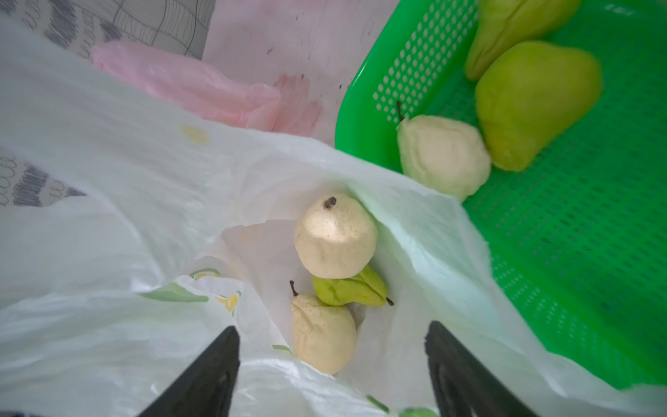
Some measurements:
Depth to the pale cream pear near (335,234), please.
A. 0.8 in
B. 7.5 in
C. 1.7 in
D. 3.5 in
B
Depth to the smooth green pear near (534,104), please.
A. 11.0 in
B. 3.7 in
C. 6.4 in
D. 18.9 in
C
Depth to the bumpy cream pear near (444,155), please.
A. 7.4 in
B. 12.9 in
A
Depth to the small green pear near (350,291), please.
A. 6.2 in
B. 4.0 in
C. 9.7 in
C
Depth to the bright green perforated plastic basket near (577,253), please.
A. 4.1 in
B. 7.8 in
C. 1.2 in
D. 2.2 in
B
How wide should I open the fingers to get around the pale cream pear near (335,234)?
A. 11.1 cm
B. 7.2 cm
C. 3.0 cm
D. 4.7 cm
B
